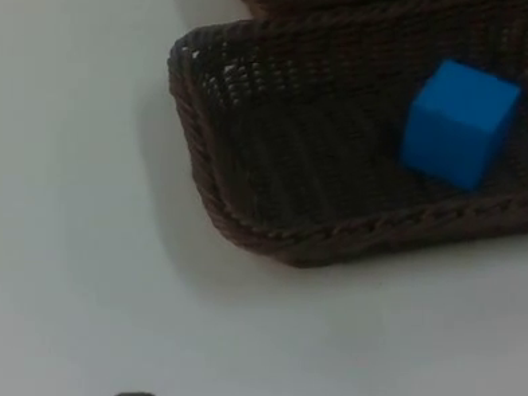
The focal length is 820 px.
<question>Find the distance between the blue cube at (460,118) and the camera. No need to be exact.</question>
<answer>48 centimetres.</answer>
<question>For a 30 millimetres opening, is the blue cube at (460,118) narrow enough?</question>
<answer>No.</answer>
